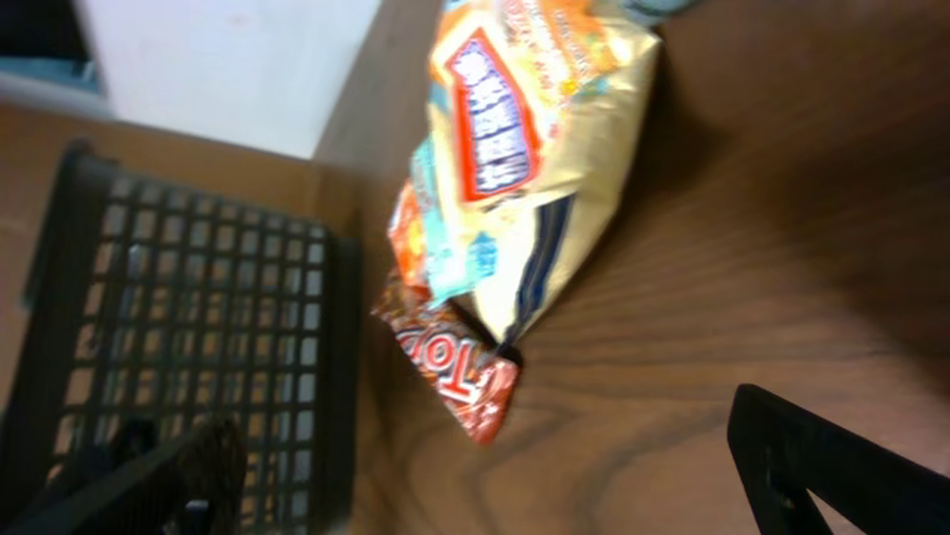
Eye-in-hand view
how far is the packet at (469, 376) away from the gripper tips
[centimetres]

About 17.6 centimetres.

